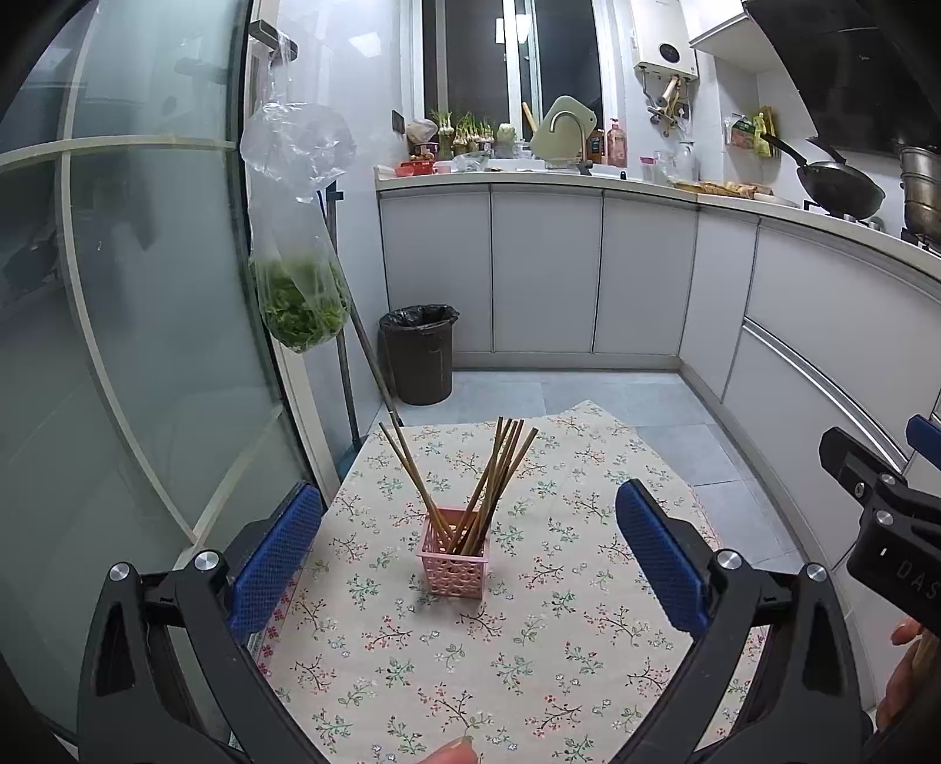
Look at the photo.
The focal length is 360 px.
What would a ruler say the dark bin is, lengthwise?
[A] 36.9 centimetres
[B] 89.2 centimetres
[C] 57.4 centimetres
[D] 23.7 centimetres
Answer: A
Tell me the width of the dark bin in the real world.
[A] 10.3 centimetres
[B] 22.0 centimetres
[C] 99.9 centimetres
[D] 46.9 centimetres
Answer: B
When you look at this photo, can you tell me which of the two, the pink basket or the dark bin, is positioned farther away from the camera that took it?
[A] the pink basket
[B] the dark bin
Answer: B
